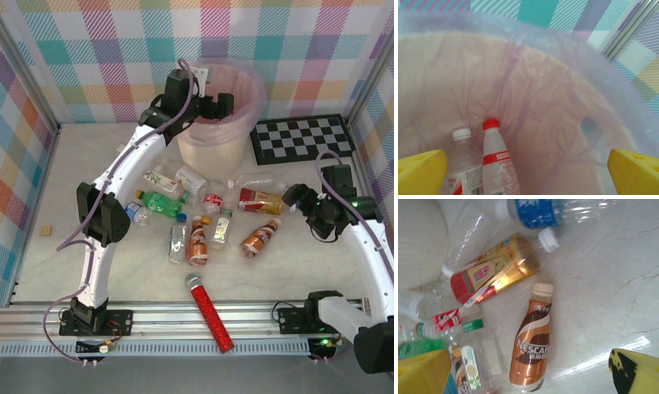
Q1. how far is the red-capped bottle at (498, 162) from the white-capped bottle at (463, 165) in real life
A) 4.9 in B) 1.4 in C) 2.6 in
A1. C) 2.6 in

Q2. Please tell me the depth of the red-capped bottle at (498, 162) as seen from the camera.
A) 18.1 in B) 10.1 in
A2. B) 10.1 in

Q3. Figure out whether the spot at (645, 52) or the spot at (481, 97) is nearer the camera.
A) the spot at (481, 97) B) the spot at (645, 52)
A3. A) the spot at (481, 97)

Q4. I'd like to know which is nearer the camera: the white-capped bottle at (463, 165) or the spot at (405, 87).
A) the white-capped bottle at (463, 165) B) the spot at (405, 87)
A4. B) the spot at (405, 87)

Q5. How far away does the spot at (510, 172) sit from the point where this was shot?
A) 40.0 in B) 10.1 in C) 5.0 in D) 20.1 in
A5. B) 10.1 in

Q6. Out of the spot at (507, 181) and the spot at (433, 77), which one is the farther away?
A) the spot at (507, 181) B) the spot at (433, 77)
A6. A) the spot at (507, 181)

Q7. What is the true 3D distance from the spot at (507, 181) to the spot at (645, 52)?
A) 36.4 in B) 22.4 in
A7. B) 22.4 in

